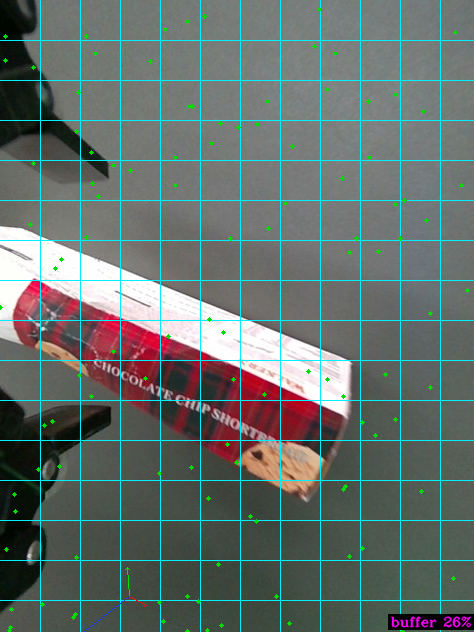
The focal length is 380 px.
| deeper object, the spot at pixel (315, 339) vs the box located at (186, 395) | The spot at pixel (315, 339) |
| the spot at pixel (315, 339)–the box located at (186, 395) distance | 4 in |
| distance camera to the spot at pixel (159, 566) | 12 in |
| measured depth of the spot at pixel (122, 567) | 12 in |
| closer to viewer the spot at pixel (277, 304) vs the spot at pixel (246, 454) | The spot at pixel (246, 454) |
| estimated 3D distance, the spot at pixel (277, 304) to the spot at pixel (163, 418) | 4 in |
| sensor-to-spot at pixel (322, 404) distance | 5 in |
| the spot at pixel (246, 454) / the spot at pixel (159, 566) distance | 9 in |
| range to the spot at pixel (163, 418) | 6 in |
